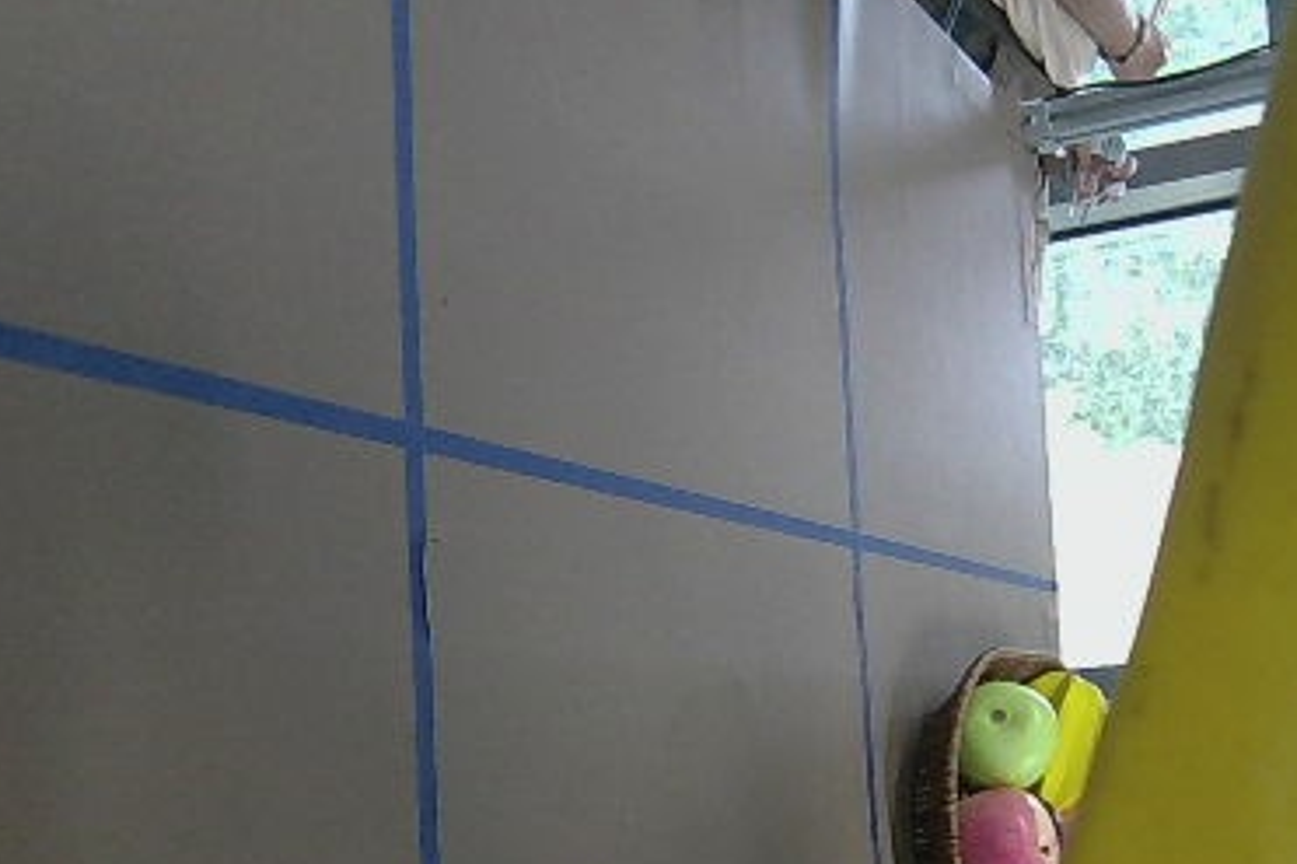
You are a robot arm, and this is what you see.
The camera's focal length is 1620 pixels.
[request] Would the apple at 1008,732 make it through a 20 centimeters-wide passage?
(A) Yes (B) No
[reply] (A) Yes
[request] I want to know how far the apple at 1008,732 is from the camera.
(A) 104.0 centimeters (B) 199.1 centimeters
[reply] (A) 104.0 centimeters
